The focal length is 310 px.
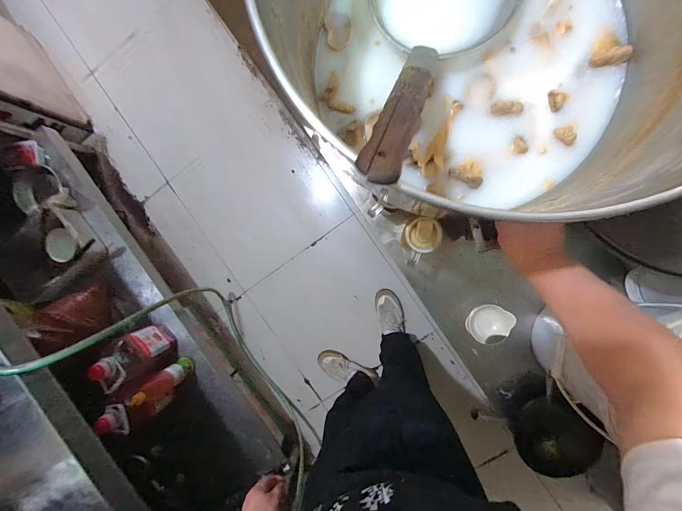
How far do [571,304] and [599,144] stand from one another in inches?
10.38

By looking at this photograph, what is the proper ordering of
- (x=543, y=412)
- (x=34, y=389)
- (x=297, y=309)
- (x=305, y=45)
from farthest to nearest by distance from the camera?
(x=297, y=309) > (x=543, y=412) > (x=34, y=389) > (x=305, y=45)

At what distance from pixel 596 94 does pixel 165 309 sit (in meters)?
1.247

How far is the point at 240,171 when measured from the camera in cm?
135.7

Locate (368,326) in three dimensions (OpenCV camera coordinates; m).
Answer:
(0.118, 0.312, 1.334)

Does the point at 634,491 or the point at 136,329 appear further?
the point at 136,329

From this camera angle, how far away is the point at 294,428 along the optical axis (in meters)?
1.346

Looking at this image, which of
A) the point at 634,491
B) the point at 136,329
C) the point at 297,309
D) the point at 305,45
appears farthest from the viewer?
the point at 297,309

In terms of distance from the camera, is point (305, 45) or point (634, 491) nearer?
point (634, 491)

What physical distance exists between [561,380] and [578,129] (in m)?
0.556

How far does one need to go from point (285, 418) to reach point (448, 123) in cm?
133.5

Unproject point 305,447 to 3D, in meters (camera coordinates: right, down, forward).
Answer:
(-0.151, 0.807, 1.280)

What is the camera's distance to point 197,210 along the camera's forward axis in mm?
1371

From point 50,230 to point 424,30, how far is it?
1.315 m

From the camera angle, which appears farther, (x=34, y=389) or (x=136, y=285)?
(x=136, y=285)

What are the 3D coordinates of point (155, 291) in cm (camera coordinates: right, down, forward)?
(-66.0, 12.8, 108.7)

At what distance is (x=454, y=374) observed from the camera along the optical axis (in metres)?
1.274

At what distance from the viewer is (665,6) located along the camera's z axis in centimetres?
39.9

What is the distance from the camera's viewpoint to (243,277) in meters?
1.376

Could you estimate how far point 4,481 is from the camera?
2.257ft

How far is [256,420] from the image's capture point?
1.126m

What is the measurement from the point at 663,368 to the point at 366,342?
43.30 inches

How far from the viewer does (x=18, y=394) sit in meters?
0.623
